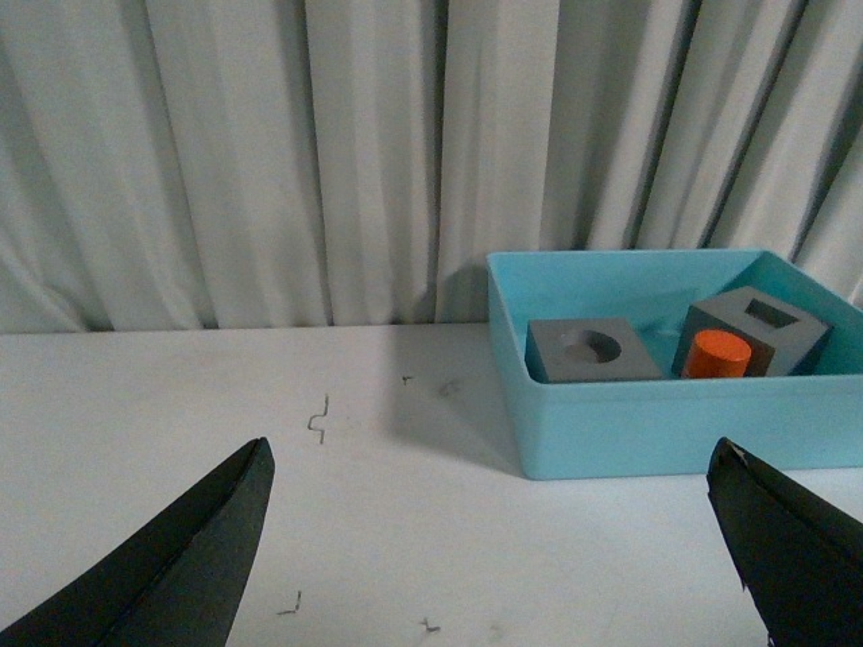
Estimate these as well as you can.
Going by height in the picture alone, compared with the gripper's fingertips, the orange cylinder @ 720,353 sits higher.
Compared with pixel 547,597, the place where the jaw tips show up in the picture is higher.
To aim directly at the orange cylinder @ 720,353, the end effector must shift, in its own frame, down.
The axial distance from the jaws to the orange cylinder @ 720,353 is 29.9 cm.
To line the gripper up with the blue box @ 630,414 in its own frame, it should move 13.7 cm to the right and 17.9 cm down.
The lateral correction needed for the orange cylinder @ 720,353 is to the right.
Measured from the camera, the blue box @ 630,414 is 39.2 cm away.
